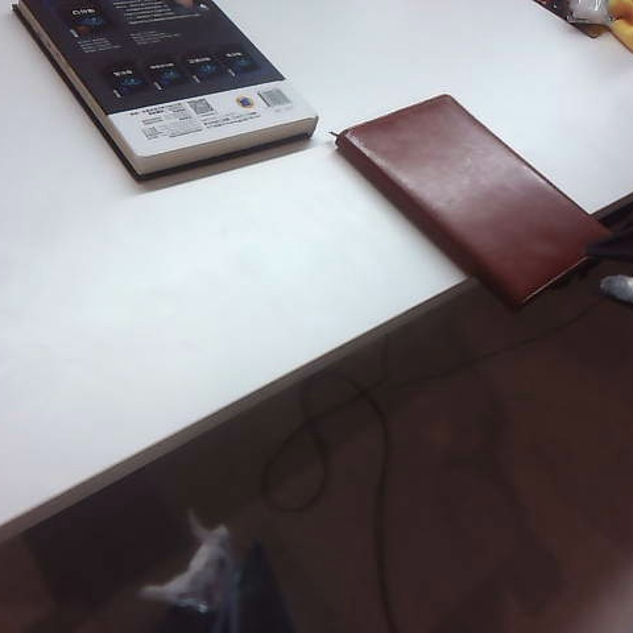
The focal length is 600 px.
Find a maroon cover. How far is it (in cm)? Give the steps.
Position in the image: (459, 183)
Edge pixels: (380, 117), (564, 273)
Apparent size = √((564 - 380)² + (273 - 117)²) = 241 px
Physical size ≈ 21.5 cm
Depth = focal length × physical size / apparent size = 600 × 21.5 / 241 = 53.5 cm
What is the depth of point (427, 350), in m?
1.435
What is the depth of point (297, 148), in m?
0.535
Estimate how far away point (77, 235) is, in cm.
42.1
